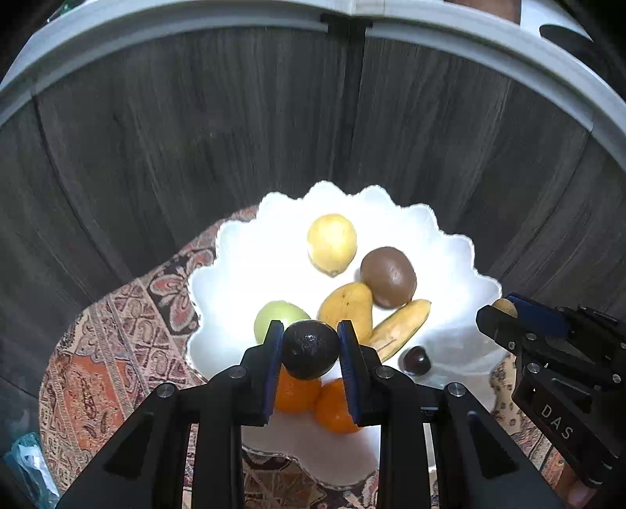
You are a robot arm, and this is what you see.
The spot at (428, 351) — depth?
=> Its depth is about 20.9 cm.
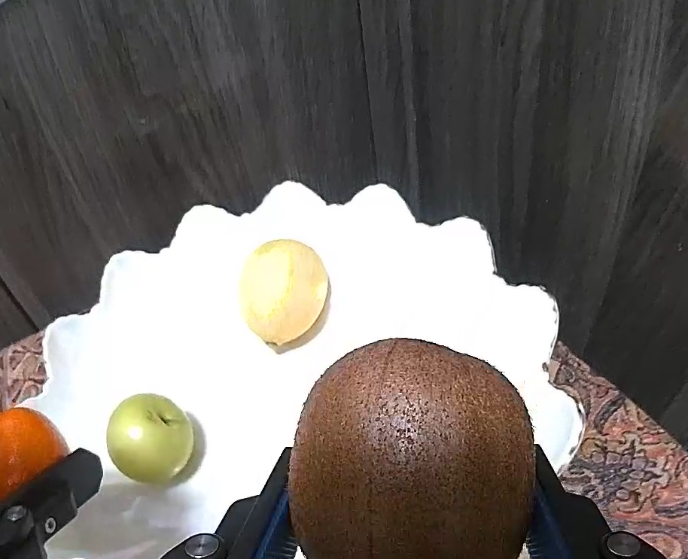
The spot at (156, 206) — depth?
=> Its depth is about 40.4 cm.
